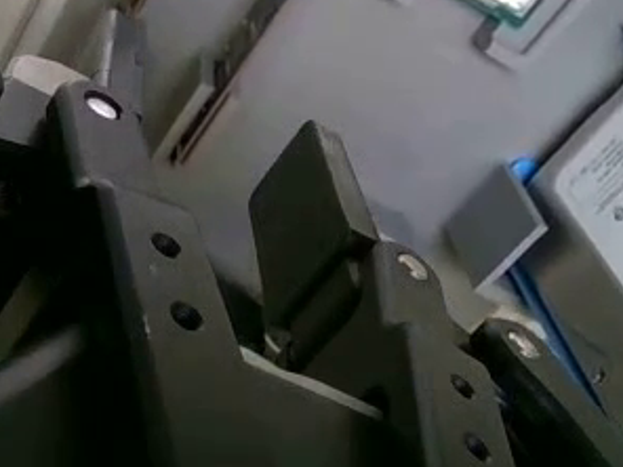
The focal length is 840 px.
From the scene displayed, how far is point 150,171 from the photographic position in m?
0.103

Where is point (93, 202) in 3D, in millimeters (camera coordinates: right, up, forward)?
(-24, 3, 90)

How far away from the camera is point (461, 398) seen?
0.100 m

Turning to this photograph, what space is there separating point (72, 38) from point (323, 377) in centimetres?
18.3

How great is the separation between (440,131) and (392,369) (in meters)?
0.204

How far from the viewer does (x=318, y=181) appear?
0.144 m

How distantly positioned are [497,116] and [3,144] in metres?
0.223

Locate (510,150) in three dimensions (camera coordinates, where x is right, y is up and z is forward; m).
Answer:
(0.069, 0.030, 0.306)

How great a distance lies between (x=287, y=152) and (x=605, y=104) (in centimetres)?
16.8

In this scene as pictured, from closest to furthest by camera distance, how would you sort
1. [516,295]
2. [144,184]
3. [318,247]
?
[144,184]
[318,247]
[516,295]

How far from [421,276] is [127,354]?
6.4 centimetres

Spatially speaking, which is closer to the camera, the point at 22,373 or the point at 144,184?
the point at 22,373

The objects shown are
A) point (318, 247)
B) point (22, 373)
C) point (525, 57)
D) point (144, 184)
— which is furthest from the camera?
point (525, 57)

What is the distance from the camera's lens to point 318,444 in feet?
0.284

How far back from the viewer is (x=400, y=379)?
100mm

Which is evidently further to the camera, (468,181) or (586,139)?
(468,181)

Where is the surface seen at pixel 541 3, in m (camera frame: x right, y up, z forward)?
(0.070, 0.071, 0.261)

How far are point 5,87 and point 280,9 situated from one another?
14.4 centimetres

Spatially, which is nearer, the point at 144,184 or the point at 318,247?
the point at 144,184

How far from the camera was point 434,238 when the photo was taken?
32.6 cm

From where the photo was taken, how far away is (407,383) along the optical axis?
99 mm

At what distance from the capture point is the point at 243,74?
274mm

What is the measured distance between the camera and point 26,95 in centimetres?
11.2
